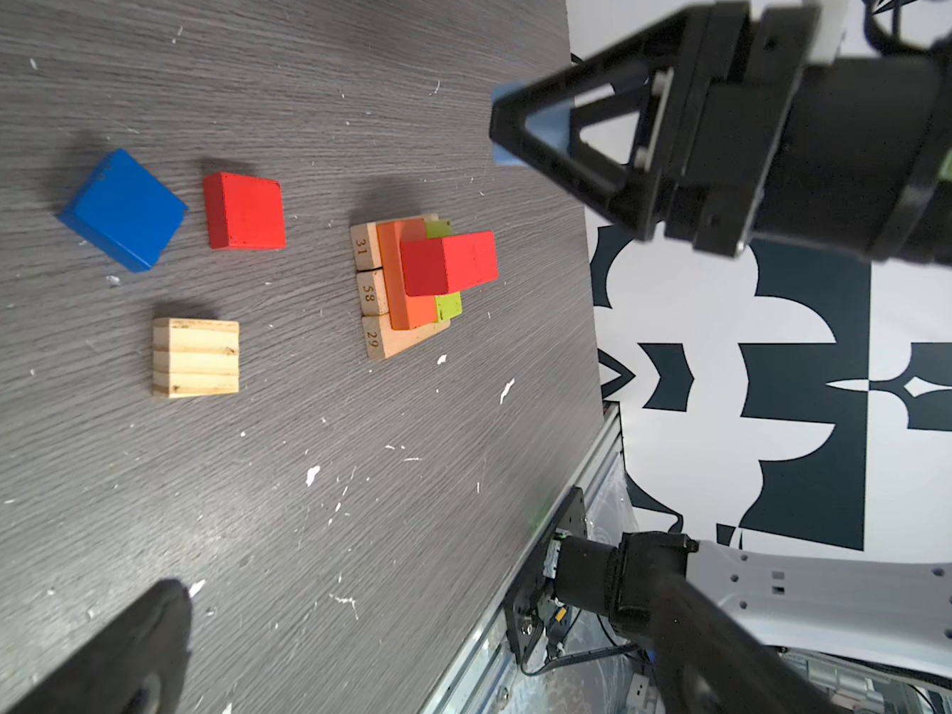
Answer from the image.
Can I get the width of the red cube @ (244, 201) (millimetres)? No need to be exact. 32 mm
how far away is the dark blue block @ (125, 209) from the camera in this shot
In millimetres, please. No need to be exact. 170 mm
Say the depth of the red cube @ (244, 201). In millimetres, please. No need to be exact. 208 mm
